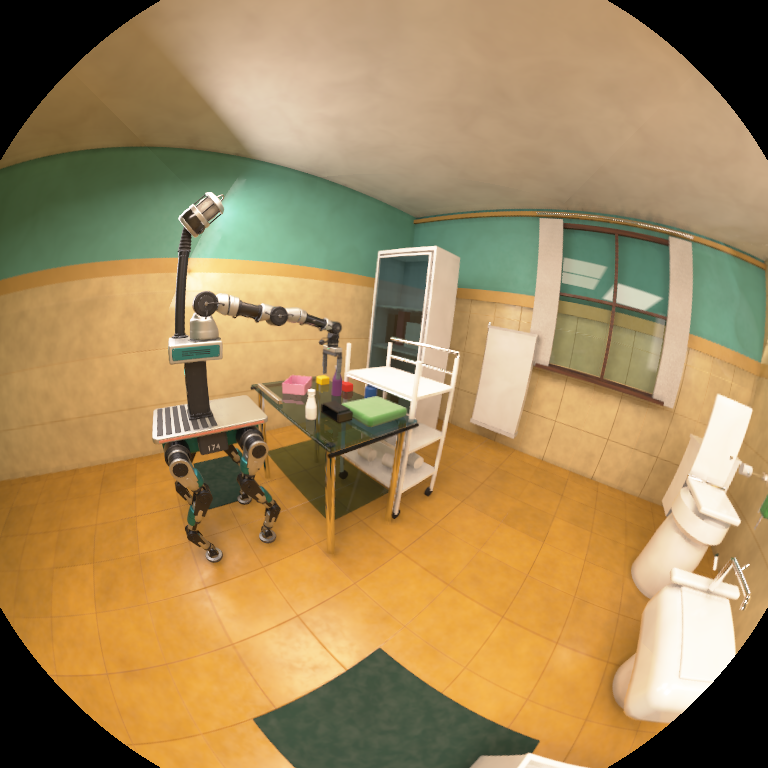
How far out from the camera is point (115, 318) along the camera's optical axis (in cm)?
123.6

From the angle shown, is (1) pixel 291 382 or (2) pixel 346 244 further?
(2) pixel 346 244

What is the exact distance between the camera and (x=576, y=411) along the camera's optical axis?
2121mm

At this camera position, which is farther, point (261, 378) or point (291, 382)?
point (261, 378)

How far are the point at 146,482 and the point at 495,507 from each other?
2.625 metres

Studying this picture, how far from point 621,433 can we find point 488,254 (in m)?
2.307

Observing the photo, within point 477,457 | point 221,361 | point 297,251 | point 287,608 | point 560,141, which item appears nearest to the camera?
point 287,608

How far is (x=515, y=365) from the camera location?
2.335 m

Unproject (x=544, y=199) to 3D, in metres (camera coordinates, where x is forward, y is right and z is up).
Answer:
(1.795, 1.525, 1.754)

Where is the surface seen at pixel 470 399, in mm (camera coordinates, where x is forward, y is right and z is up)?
(2979, 999, -179)

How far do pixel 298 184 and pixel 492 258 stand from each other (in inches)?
84.08

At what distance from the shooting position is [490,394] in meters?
2.560

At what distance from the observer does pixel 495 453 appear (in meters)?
2.528

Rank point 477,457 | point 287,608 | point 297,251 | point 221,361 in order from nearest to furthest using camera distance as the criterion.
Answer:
point 287,608, point 221,361, point 297,251, point 477,457

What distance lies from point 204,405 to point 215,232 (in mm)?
1564

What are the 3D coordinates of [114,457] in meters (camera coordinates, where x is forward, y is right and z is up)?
(1.382, -2.289, -0.624)

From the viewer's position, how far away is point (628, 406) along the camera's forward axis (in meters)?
1.728

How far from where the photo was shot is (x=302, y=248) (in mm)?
2234

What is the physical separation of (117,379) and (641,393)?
431.8 centimetres

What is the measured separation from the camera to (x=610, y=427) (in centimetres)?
187.0

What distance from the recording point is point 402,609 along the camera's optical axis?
935mm

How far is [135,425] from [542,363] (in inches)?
143.64

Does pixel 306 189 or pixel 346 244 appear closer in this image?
pixel 306 189
